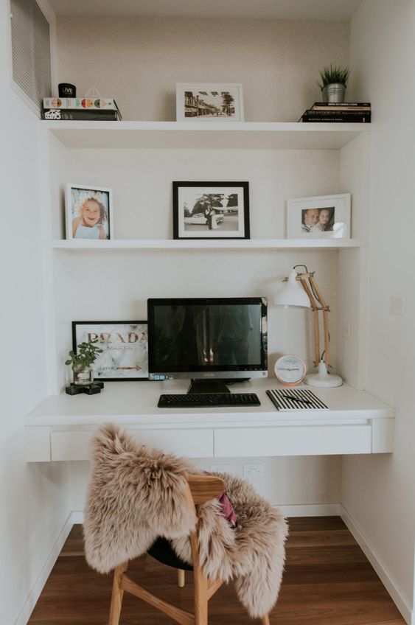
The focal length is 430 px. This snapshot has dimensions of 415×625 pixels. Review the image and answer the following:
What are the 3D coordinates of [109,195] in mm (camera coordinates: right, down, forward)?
(-498, -594, 2164)

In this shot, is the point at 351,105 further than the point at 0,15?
Yes

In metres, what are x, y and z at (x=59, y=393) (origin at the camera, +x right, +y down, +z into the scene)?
(-0.71, 0.39, 2.04)

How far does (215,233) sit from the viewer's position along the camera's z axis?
2.21 m

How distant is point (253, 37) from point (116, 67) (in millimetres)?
723

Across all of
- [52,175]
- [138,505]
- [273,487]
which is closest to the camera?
[138,505]

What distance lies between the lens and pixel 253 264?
7.54 ft

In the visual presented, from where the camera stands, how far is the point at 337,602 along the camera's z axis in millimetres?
1782

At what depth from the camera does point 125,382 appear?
2266mm

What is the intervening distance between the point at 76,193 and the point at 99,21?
2.98ft

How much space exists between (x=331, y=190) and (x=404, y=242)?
72 cm

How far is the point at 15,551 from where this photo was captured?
1.59 metres

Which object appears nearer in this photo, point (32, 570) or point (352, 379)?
point (32, 570)

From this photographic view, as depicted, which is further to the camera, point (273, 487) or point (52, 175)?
point (273, 487)

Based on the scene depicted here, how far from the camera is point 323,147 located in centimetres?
223

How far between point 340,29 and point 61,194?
1.68 meters

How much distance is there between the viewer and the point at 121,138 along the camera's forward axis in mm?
2045

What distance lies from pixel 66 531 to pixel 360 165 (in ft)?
7.79

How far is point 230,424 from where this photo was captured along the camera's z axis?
1.77 m

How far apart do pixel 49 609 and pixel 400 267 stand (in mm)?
1995

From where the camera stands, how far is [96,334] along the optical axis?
2.27 metres

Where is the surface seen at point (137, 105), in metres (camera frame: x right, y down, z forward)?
(-0.36, -1.07, 2.21)

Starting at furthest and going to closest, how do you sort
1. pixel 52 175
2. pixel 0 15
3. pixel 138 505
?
pixel 52 175 > pixel 0 15 > pixel 138 505
